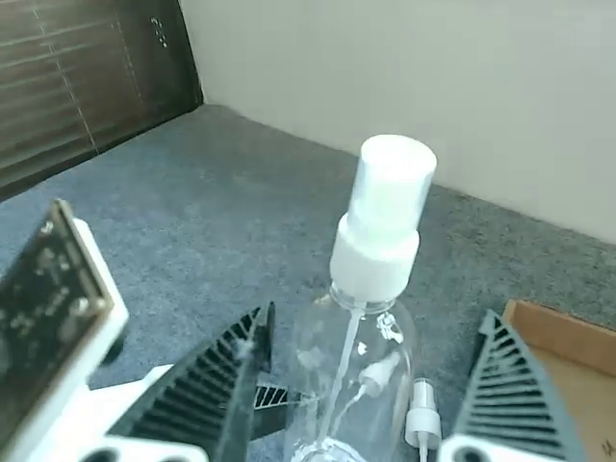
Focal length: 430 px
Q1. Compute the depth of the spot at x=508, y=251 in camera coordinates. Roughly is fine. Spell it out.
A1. Sixteen inches.

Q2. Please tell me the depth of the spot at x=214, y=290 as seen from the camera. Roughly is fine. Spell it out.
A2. Sixteen inches.

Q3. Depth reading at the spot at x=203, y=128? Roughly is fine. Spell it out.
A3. Twenty-six inches.

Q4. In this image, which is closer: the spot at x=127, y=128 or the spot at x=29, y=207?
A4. The spot at x=29, y=207.

